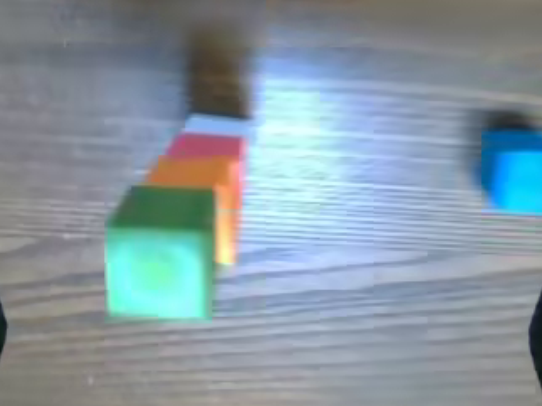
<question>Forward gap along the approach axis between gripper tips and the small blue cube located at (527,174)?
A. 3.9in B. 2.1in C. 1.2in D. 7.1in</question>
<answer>A</answer>
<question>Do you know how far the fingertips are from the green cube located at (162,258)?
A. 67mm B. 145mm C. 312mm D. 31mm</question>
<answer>D</answer>
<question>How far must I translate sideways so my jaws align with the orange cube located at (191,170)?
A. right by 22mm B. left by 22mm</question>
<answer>B</answer>
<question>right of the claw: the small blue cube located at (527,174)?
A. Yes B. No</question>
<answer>A</answer>
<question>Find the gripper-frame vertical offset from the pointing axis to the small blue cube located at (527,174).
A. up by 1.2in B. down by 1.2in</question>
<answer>B</answer>
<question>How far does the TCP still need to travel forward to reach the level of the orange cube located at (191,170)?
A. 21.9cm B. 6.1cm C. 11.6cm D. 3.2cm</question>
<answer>B</answer>
